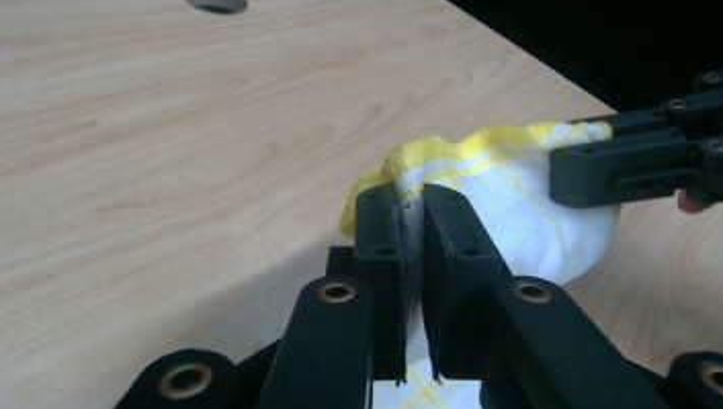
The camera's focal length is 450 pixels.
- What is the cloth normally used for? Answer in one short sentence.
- It is normally used for wiping or drying things.
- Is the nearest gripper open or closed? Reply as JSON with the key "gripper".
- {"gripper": "closed"}
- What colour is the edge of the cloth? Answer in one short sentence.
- The edge of the cloth is yellow.
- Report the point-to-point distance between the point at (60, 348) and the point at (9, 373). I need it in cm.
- 1.5 centimeters
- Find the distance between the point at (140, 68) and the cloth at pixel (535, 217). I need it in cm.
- 25.1 centimeters
